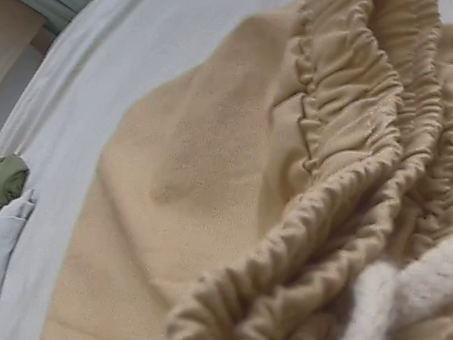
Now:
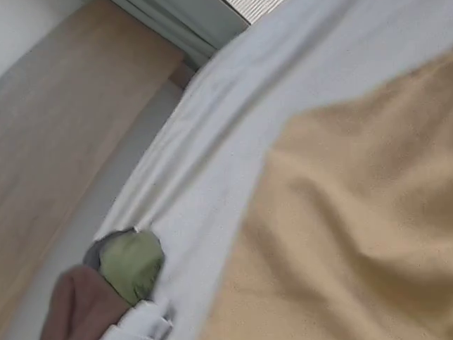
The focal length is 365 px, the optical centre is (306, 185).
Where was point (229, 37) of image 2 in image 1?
[86, 1]
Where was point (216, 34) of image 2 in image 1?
out of view
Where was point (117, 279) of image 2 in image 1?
out of view
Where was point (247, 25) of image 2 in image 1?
out of view
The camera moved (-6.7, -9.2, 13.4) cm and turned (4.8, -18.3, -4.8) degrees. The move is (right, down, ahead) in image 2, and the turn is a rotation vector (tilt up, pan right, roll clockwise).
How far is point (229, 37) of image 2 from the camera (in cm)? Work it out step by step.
Match in image 1: (86, 1)
Lens distortion: too large to triangulate
Estimated depth ≈ 117.3 cm
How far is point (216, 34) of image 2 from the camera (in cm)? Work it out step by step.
Match in image 1: out of view, so can't triangulate
Estimated depth ≈ 116.3 cm
